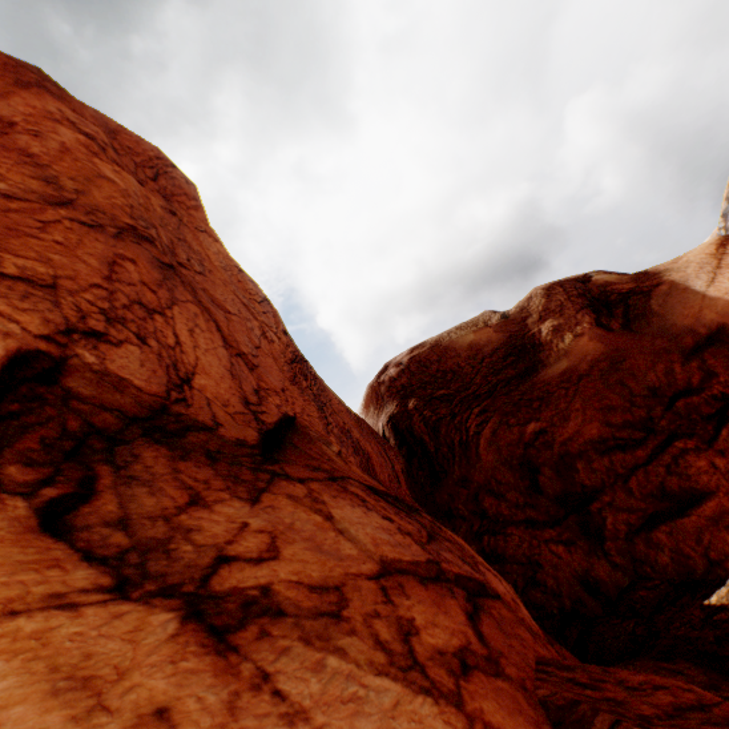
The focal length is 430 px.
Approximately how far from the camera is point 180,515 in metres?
3.50

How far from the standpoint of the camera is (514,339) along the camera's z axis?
15.2 meters

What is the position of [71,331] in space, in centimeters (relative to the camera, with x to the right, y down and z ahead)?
(-311, -33, 462)

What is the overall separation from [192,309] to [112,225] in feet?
5.36

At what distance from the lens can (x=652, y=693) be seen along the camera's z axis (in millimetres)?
3031

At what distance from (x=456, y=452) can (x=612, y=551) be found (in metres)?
4.94

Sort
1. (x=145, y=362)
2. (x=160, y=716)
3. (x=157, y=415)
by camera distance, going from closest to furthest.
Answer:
(x=160, y=716), (x=157, y=415), (x=145, y=362)

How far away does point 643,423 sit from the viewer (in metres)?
11.0

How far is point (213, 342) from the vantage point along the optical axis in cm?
698

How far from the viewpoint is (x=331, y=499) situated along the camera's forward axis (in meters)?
4.86

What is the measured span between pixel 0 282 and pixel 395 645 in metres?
4.97

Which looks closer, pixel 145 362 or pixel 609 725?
pixel 609 725

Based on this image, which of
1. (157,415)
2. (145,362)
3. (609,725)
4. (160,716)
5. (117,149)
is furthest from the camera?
(117,149)

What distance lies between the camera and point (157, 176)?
9845 mm

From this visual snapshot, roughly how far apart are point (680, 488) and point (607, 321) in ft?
17.9

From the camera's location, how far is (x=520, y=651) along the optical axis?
3737 mm

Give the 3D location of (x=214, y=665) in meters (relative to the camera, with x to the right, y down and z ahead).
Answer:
(-0.82, 1.66, 2.29)

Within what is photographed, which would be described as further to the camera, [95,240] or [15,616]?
[95,240]

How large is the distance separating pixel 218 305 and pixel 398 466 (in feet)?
22.0

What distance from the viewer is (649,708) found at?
287 cm

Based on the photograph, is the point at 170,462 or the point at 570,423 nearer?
the point at 170,462

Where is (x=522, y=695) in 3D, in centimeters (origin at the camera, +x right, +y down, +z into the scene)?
(117, 245, 302)

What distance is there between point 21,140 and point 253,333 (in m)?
4.62
